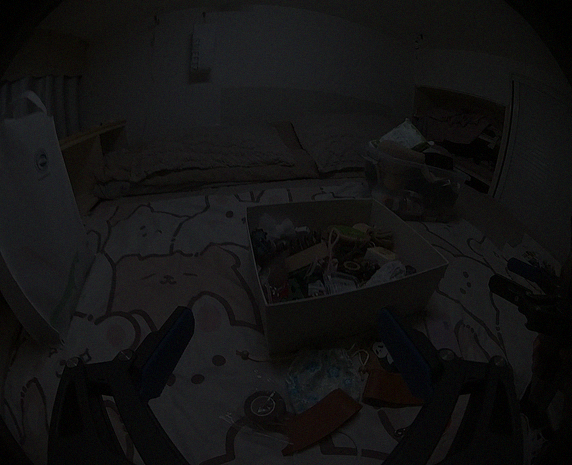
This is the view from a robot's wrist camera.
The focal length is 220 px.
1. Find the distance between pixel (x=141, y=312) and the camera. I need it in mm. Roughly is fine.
321
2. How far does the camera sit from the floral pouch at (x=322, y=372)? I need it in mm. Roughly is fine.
262
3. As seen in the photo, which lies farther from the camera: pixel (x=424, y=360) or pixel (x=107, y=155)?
pixel (x=107, y=155)
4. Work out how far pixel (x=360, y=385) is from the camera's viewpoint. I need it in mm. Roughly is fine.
246
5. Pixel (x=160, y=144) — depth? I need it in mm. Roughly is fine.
702
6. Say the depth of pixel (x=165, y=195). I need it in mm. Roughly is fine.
727
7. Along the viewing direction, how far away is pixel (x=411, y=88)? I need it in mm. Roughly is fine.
1150
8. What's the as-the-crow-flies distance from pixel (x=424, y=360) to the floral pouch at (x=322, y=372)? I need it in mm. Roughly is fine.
239
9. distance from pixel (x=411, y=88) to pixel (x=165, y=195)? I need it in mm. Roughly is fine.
1799
